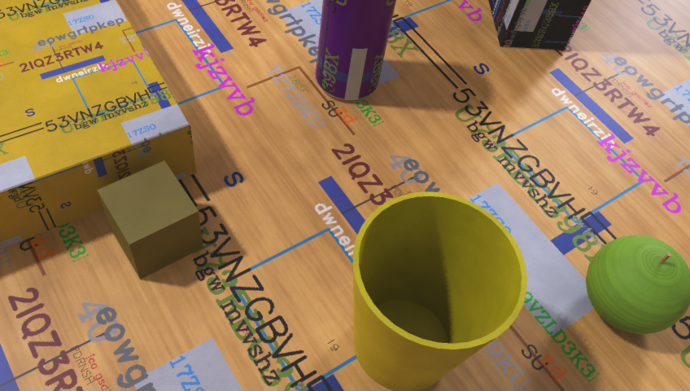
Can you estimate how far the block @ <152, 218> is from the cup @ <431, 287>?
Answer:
18.0 cm.
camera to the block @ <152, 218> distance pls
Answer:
40.6 cm.
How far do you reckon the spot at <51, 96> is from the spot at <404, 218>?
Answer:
25.0 cm.
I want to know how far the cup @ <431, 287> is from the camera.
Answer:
42.3 cm.
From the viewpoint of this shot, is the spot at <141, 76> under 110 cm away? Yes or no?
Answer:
Yes.
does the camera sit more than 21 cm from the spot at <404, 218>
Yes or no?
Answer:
Yes.
